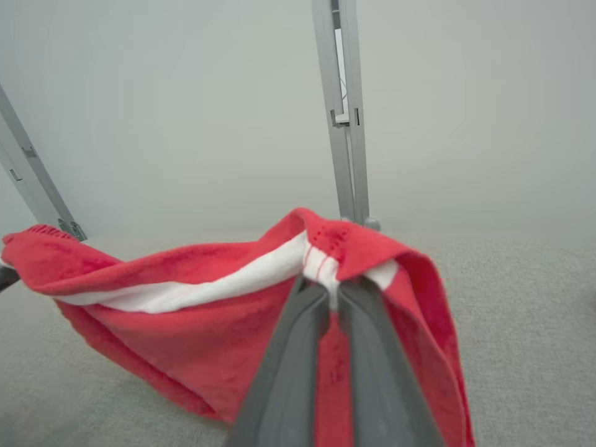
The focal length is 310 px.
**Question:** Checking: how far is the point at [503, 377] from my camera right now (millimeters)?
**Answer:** 221mm

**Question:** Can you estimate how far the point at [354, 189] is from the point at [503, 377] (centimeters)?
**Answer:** 55cm

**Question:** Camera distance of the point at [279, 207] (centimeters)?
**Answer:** 82cm

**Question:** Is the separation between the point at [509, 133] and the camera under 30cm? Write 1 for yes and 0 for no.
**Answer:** 0

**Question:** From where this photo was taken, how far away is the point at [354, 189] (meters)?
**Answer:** 0.73m

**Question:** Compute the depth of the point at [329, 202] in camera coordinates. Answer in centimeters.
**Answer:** 77cm

